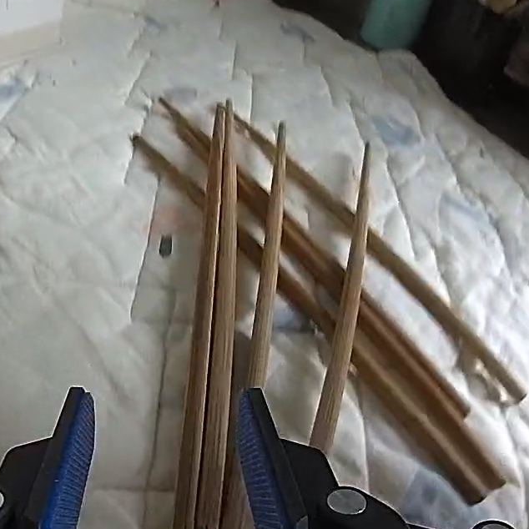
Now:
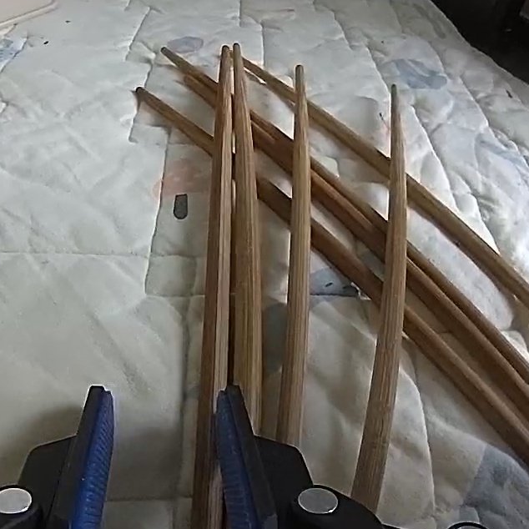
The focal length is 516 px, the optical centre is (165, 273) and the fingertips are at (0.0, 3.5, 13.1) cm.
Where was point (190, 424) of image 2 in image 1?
[166, 430]
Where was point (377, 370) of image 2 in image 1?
[325, 395]
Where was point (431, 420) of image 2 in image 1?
[370, 442]
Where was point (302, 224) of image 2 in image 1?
[271, 267]
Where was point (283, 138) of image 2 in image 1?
[260, 190]
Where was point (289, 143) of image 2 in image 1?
[265, 194]
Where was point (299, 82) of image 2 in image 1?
[280, 138]
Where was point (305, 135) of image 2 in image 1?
[281, 187]
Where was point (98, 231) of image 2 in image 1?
[93, 263]
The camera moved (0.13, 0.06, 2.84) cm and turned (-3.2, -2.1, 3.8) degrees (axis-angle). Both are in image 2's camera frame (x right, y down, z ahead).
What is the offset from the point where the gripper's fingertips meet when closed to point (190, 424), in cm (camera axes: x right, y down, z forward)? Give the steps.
Same point in image 1: (166, 430)
Lens distortion: too large to triangulate
Depth ≈ 13.2 cm
Right of the camera = (x - centre x) * depth / focal length = (190 - 165) * 13.2 / 516 = 0.6 cm
Down from the camera = (y - centre y) * depth / focal length = (424 - 273) * 13.2 / 516 = 3.9 cm
From the fingertips = (right, down, depth) - fingertips = (0.6, 3.9, 13.2) - (0.0, 3.5, 13.1) = (0.6, 0.4, 0.1) cm
Would closing now pinch that exact spot? yes
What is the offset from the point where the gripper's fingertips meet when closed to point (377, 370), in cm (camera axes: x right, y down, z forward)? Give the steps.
Same point in image 1: (325, 395)
Lens distortion: too large to triangulate
Depth ≈ 14.0 cm
Right of the camera ≈ 6.2 cm
Down from the camera ≈ 2.8 cm
From the fingertips = (right, down, depth) - fingertips = (6.2, 2.8, 14.0) - (0.0, 3.5, 13.1) = (6.2, -0.7, 0.9) cm
Would closing now pinch that exact spot? no
